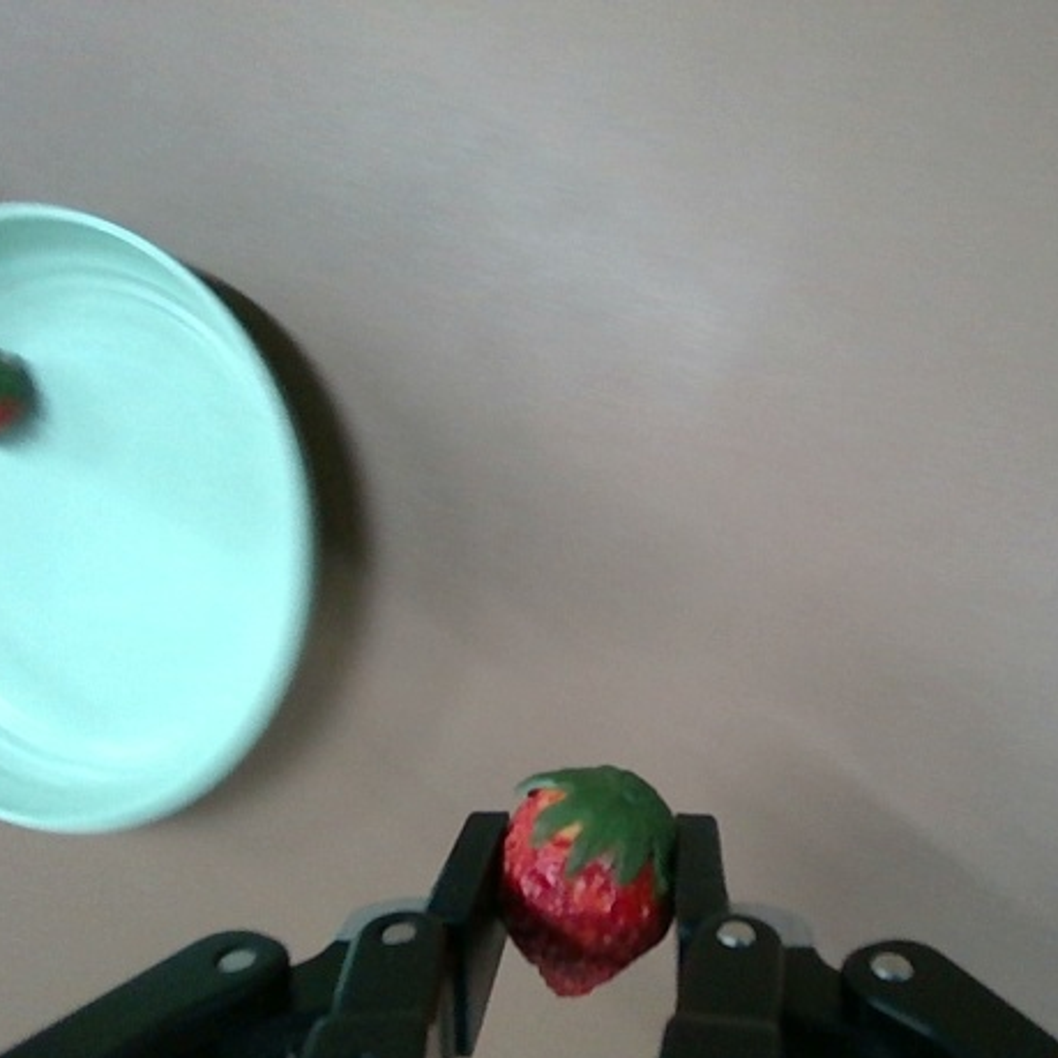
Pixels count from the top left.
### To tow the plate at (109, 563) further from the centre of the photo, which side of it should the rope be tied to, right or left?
left

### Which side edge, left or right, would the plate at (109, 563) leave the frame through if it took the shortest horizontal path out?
left

